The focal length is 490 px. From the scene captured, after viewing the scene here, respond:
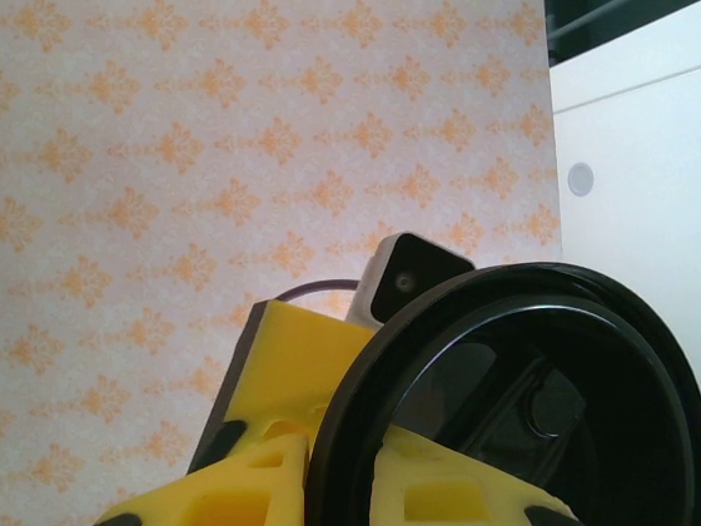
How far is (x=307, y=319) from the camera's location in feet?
0.417

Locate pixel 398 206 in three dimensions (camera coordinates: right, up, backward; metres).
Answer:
(0.065, 0.077, -0.668)

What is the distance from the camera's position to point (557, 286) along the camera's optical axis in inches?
3.76

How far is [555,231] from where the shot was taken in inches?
29.47

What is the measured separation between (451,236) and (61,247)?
0.491 m

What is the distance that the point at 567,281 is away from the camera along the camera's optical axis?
0.096 meters

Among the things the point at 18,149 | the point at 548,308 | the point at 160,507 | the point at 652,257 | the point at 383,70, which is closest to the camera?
the point at 160,507

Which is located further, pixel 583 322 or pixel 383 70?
pixel 383 70

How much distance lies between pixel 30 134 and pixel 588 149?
179.8 cm

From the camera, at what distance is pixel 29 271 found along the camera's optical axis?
0.534 m

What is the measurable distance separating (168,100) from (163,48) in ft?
0.194

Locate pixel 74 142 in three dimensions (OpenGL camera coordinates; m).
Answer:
(-0.308, 0.135, -0.539)

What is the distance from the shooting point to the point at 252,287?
2.020ft

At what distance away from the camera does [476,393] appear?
0.353 ft

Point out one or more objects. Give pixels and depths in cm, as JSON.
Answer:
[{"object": "lid", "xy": [507, 406], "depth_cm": 10.8}]

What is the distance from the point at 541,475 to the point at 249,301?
534 mm

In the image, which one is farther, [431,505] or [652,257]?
[652,257]

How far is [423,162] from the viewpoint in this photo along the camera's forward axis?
67.4cm
